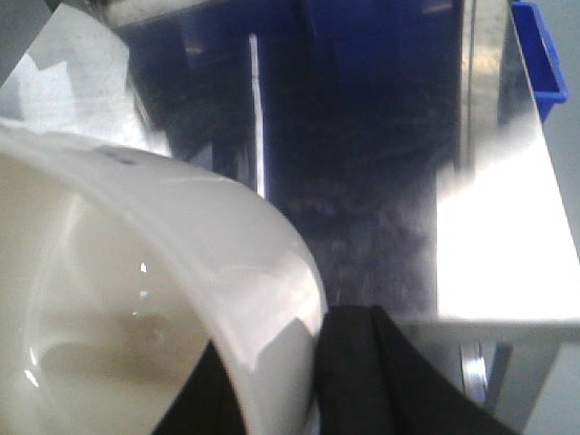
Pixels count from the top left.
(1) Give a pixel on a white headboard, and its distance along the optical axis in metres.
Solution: No white headboard in view, so I can't say.
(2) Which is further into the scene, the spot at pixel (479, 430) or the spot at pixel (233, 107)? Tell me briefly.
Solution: the spot at pixel (233, 107)
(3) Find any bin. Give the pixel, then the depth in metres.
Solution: (122, 293), 0.167 metres
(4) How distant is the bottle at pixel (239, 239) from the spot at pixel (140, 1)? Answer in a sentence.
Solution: I'd need a view that shows the bottle, and this one doesn't.
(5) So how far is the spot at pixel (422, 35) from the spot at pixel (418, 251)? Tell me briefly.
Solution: Approximately 0.363 metres.
